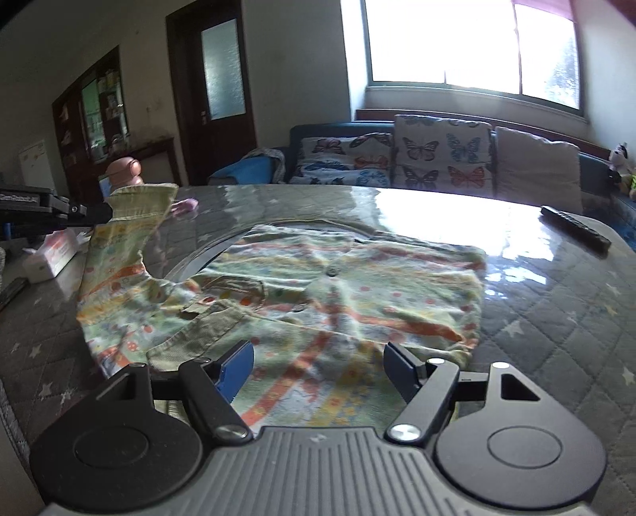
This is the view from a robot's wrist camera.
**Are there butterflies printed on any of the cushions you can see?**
Yes, there are.

**what is distance of the surface at (284,154) to the camera**
187.8 centimeters.

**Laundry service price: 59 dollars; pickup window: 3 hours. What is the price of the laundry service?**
The laundry service costs 59 dollars.

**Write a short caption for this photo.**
A robot gripper faces a colorful patterned shirt laid out on a table in a living room.

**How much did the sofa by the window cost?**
I can't tell what the sofa cost from a photo.

